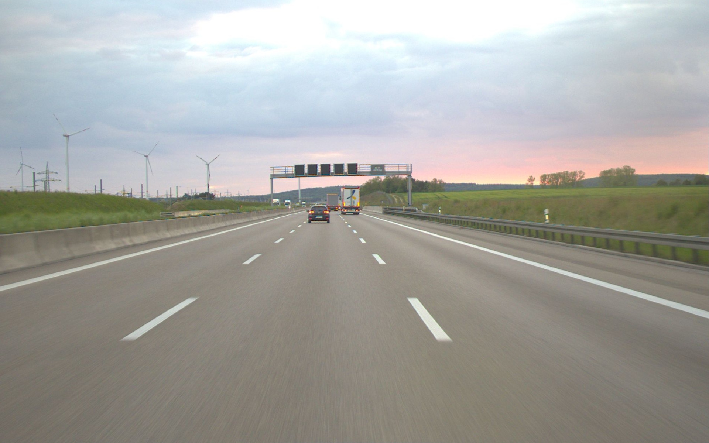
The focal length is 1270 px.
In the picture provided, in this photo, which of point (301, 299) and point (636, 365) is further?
point (301, 299)

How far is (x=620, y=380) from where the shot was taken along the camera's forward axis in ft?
35.6

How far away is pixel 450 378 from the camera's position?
1082 cm

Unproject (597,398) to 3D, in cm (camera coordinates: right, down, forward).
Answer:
(192, 141, 991)

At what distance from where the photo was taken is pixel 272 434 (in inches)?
325

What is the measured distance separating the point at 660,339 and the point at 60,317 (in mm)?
7583

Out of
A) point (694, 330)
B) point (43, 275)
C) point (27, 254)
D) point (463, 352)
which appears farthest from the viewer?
point (27, 254)

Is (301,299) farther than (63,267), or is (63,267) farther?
(63,267)

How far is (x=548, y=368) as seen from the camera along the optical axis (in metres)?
11.6

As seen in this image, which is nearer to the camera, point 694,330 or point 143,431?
point 143,431

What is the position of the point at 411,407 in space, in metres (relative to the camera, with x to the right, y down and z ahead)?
(0.44, 1.40, 9.33)

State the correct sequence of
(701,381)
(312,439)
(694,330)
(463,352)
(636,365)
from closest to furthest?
(312,439), (701,381), (636,365), (463,352), (694,330)

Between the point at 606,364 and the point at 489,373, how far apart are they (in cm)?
144

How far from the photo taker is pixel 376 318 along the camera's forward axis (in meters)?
16.4

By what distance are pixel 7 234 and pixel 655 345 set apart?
55.9 ft

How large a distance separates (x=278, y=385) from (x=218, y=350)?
2689 mm

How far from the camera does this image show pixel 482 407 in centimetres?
931

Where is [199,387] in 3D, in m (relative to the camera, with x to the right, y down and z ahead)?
(-1.24, 1.38, 10.30)

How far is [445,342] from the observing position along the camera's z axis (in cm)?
1356

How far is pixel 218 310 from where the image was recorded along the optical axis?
57.6 ft

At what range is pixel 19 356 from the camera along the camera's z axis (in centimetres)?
1226

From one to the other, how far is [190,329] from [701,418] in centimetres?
732

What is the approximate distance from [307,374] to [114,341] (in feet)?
11.0
